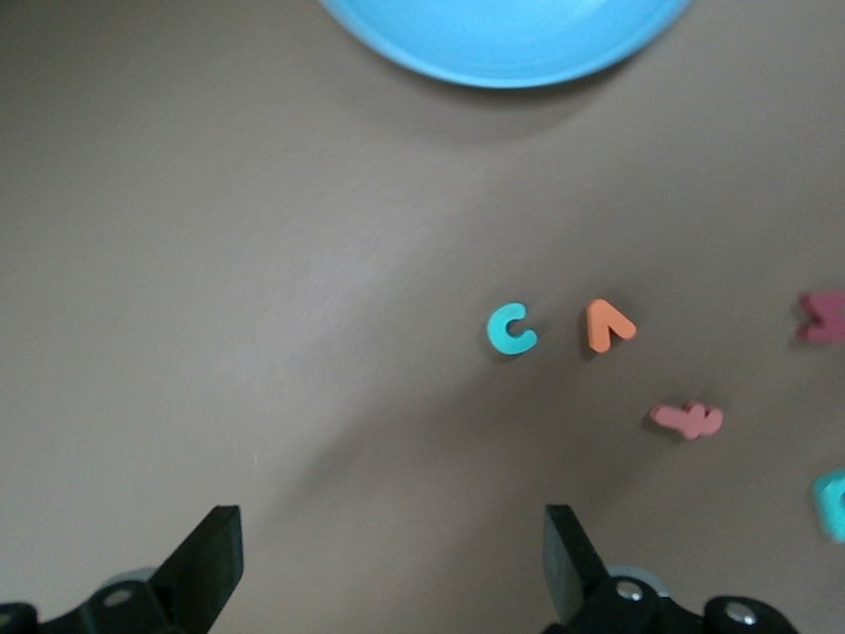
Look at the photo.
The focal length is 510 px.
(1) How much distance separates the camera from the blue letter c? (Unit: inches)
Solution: 10 in
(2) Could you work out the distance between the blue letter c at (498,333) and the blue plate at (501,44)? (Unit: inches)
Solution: 5 in
